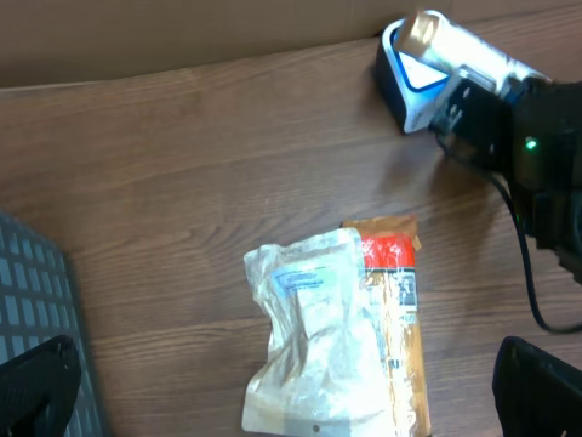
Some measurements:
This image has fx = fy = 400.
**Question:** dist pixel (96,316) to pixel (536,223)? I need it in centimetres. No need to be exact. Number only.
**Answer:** 50

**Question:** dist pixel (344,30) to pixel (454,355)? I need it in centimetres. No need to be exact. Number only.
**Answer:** 46

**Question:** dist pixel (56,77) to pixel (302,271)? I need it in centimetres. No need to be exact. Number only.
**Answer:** 50

